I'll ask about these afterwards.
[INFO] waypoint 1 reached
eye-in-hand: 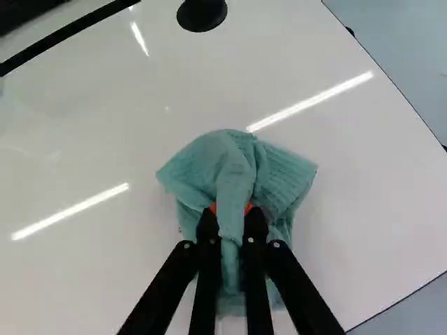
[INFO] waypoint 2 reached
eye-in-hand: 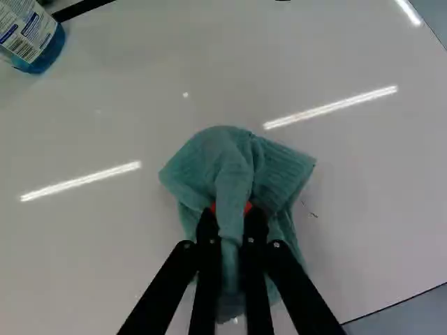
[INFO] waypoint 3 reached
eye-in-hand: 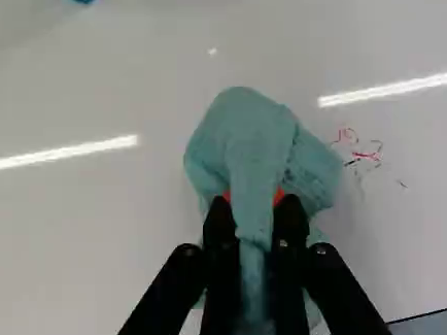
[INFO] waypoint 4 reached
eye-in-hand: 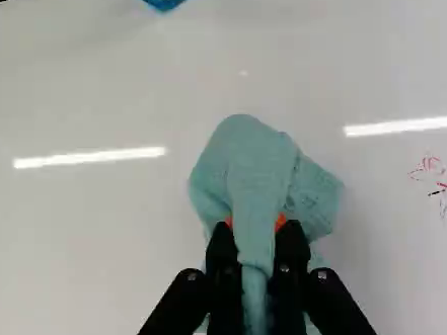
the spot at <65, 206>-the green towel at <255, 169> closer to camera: the green towel at <255, 169>
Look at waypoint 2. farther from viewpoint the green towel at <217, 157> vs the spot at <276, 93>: the spot at <276, 93>
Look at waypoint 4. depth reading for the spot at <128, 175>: 33.0 cm
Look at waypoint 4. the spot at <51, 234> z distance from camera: 32.8 cm
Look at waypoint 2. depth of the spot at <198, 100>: 25.3 cm
